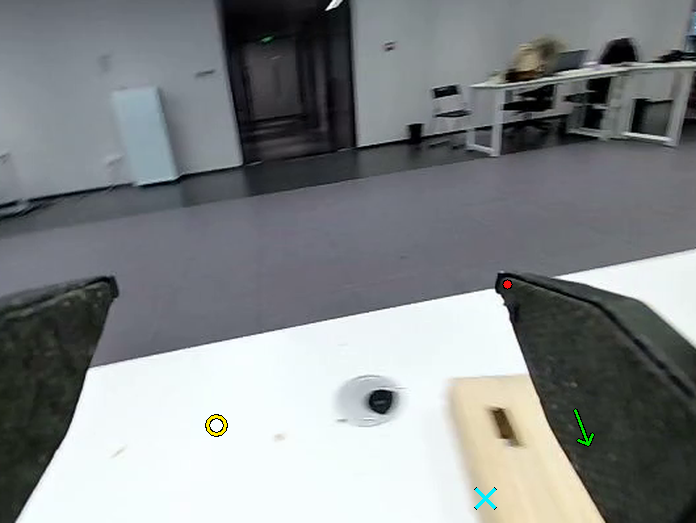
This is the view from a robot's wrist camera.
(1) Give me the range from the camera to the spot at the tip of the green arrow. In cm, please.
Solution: around 7 cm
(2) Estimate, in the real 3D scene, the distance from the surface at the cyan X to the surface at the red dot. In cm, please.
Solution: around 20 cm
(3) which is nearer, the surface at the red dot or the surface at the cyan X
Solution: the surface at the red dot
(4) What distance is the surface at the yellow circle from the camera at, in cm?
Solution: around 34 cm
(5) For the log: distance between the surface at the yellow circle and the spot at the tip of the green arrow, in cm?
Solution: around 33 cm
